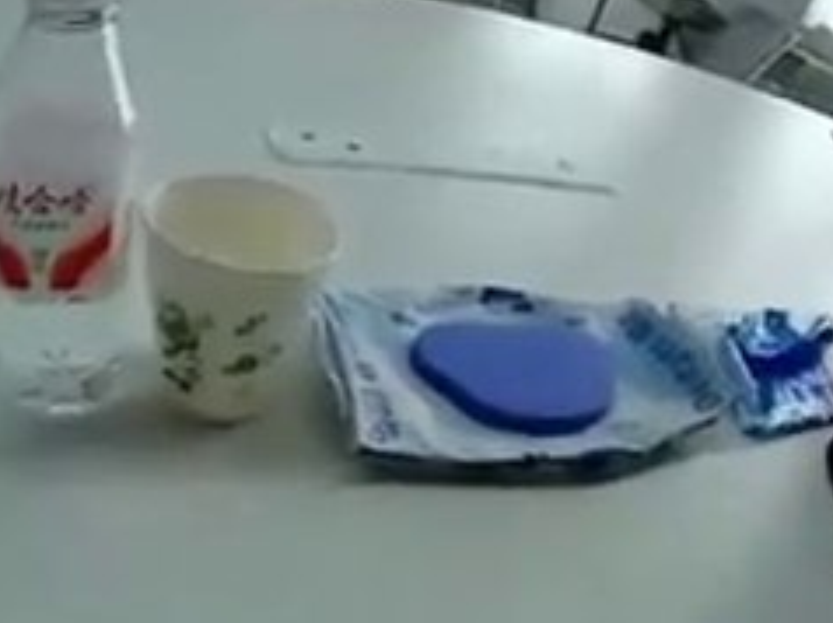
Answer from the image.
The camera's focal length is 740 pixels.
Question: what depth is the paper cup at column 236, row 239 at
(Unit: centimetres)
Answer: 28.0

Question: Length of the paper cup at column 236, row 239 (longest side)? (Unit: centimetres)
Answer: 9.5

